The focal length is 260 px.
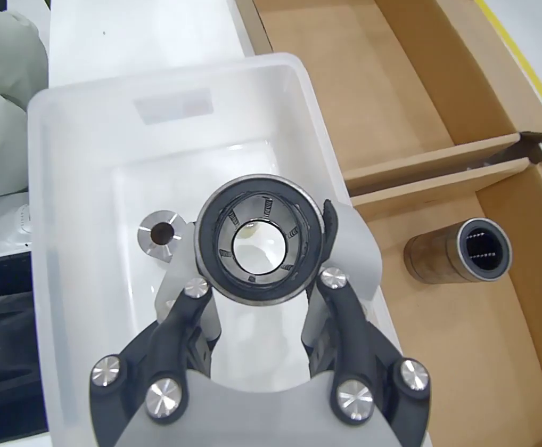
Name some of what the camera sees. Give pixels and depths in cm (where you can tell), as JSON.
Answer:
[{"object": "small flanged bush", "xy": [156, 235], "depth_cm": 20.1}, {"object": "linear bearing", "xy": [261, 285]}, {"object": "clear plastic bin", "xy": [41, 164]}]

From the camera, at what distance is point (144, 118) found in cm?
21.3

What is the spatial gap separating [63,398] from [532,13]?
2.824 meters

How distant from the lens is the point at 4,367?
17.47 inches

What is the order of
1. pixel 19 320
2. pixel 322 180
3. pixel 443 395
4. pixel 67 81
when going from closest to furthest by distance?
pixel 322 180
pixel 443 395
pixel 67 81
pixel 19 320

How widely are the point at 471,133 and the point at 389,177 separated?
0.486ft

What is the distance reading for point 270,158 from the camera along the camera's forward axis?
278mm

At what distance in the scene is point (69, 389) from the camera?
13.7 cm

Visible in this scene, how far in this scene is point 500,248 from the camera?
0.654ft

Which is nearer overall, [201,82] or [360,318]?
[360,318]

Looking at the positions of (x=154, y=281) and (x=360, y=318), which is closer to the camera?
(x=360, y=318)

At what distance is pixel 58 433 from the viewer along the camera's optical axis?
0.122m

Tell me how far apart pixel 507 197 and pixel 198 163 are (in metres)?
0.333

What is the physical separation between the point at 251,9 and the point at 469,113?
270 millimetres

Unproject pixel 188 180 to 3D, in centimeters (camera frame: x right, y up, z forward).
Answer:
(-8.6, 4.5, 26.4)

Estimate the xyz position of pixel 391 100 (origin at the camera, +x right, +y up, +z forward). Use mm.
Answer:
(150, 154, 312)

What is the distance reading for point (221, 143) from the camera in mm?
275

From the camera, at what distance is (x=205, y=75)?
0.189 meters
